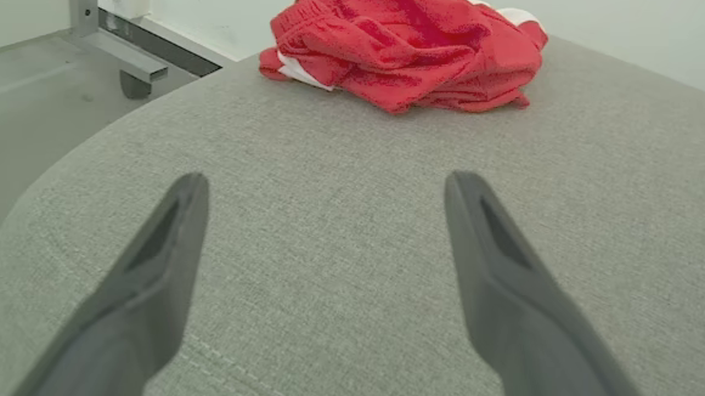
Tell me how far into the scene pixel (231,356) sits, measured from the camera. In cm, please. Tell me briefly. Close to 23.6 cm.
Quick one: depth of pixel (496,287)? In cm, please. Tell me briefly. That's 8.1 cm.
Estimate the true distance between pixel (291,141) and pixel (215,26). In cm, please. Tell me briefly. Roughly 71.8 cm.
